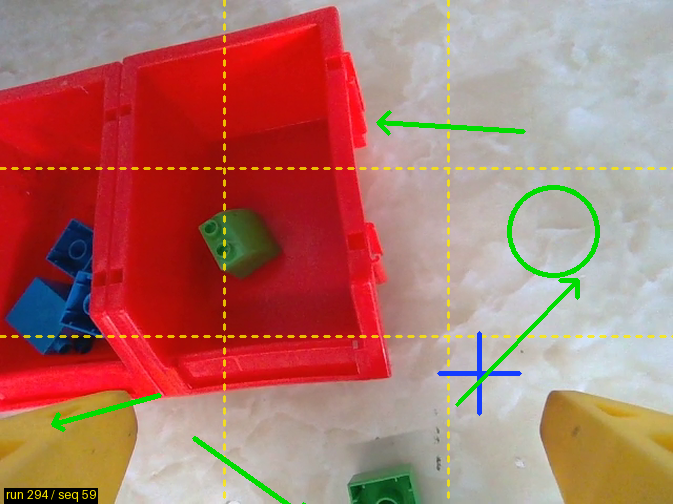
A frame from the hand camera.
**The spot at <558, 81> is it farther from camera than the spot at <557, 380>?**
yes

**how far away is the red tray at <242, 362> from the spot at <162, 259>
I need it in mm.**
approx. 67 millimeters

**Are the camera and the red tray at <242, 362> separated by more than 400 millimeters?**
no

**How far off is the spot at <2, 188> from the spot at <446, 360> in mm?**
approx. 296 millimeters

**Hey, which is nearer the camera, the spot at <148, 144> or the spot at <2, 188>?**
the spot at <148, 144>

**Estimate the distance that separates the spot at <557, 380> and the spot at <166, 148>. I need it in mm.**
approx. 250 millimeters

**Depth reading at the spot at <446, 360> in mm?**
approx. 226 millimeters

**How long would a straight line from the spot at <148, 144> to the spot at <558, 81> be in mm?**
approx. 245 millimeters

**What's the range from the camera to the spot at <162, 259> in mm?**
approx. 212 millimeters

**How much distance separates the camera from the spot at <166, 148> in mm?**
approx. 239 millimeters

